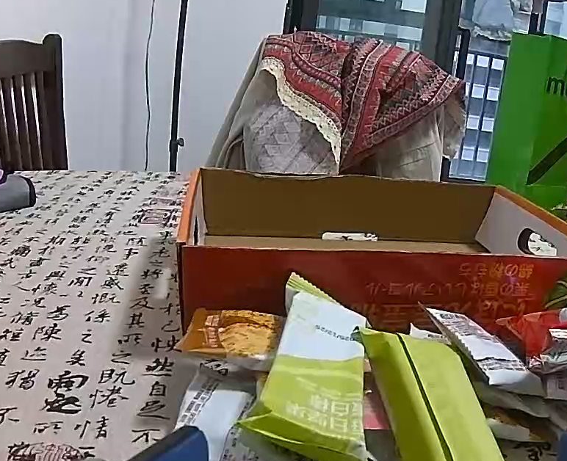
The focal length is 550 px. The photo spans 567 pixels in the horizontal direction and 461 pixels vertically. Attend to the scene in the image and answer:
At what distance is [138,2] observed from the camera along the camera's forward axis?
71.78 inches

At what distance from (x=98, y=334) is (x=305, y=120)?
1.00 meters

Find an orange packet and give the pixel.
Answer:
[231,330]

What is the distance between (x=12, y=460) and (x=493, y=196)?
1.748 ft

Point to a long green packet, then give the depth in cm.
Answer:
[448, 454], 20.6 cm

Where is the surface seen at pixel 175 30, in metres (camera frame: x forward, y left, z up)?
(1.821, 0.398, 0.701)

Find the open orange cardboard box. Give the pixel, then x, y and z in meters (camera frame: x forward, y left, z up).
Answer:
[389,277], at (0.349, -0.068, -0.030)

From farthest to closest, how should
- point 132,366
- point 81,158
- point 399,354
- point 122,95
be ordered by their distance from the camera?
1. point 122,95
2. point 81,158
3. point 132,366
4. point 399,354

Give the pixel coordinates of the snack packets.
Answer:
[389, 395]

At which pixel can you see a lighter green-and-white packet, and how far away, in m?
(316, 387), 0.231 m

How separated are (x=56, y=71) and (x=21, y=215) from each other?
2.430 ft

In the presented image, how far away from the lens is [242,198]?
0.56m

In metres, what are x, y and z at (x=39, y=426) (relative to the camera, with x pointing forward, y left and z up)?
(0.265, 0.137, -0.100)

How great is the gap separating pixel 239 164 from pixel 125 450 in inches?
46.21

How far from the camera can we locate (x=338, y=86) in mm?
1320

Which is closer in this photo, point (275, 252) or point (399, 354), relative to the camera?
point (399, 354)

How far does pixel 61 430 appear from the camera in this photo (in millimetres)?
264

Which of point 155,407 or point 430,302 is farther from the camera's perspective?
point 430,302

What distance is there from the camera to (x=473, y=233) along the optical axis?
59.6 centimetres

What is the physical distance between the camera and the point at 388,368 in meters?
0.26

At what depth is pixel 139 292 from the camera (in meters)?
0.43

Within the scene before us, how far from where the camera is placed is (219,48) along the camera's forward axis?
6.245 ft
